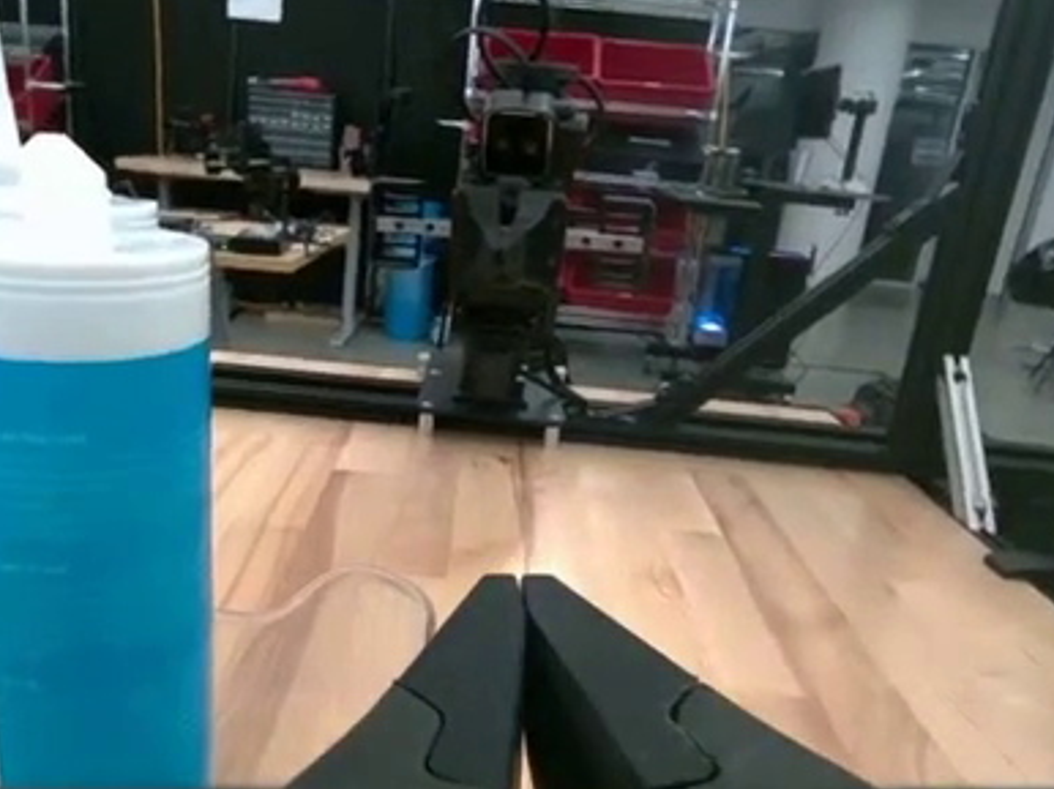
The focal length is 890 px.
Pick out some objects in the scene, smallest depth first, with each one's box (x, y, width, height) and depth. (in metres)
wooden desk: [199, 218, 153, 58]; 2.167 m
red storage bin: [598, 38, 117, 71]; 4.761 m

